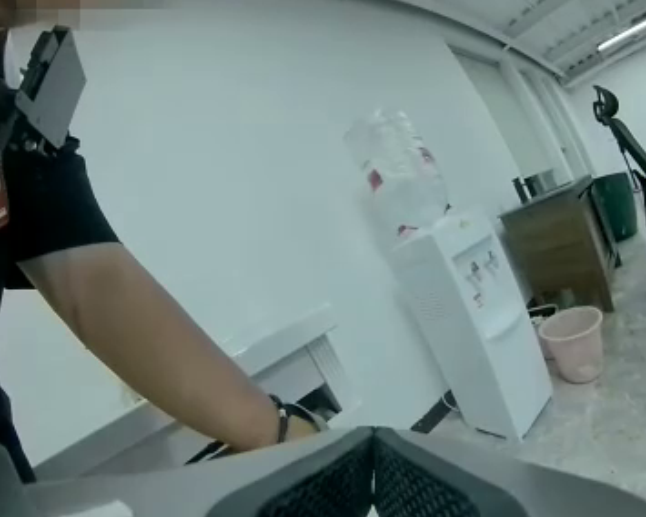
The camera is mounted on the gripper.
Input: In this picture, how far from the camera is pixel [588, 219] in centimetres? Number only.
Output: 107
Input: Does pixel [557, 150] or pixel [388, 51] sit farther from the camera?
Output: pixel [557, 150]
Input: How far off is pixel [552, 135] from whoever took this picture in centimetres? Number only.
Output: 274
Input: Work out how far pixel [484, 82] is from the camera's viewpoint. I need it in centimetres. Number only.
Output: 260
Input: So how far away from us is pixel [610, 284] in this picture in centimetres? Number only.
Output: 106
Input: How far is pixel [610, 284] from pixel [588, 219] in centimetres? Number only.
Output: 44
